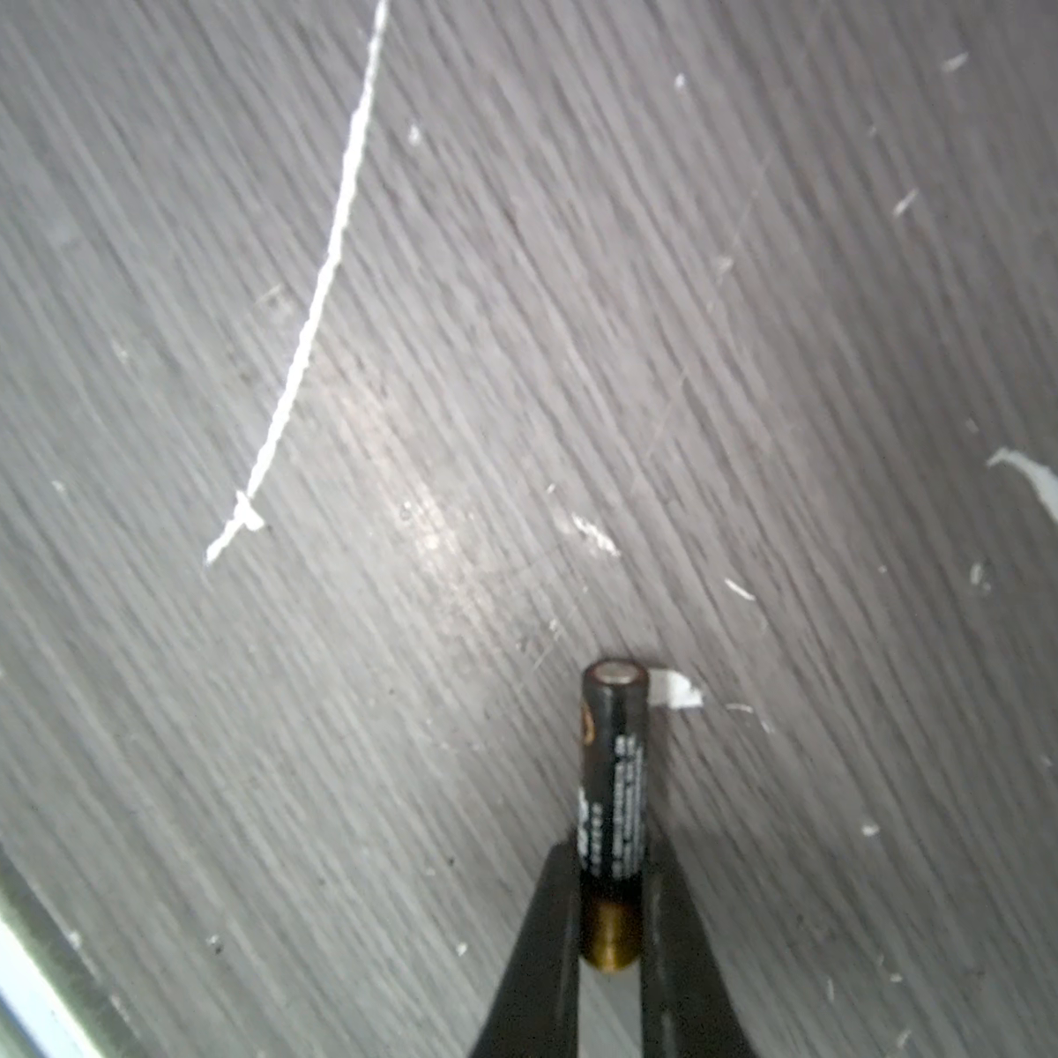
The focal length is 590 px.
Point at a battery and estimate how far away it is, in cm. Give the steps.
Pixel: (615, 681)
Opposite edges: (609, 971), (614, 660)
Apparent span = √((614 - 609)² + (971 - 660)²) = 311 px
Actual span ≈ 4.5 cm
Distance = focal length · actual span / apparent span = 590 · 4.5 / 311 = 8.5 cm
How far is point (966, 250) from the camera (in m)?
0.079
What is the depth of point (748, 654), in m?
0.090
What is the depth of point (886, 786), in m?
0.092
